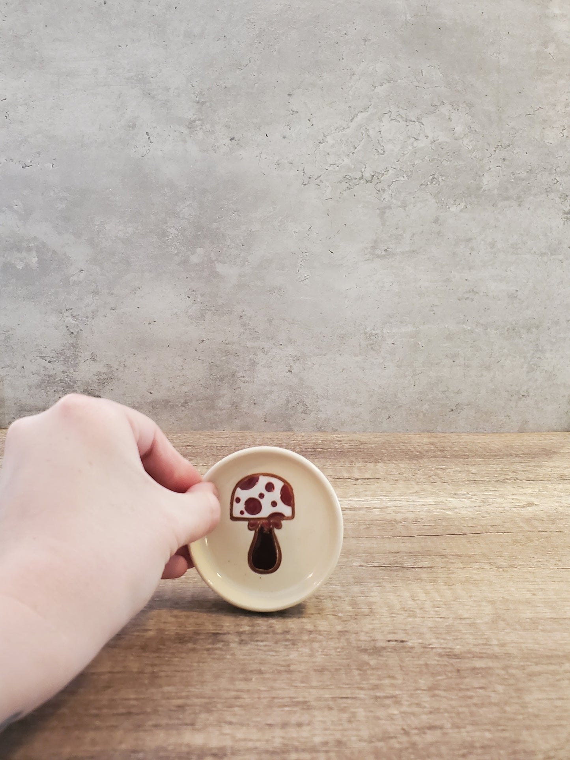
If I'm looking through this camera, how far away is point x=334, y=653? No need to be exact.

14 inches.

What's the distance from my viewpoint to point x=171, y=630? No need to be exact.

15 inches.

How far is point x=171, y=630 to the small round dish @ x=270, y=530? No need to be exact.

3 inches.

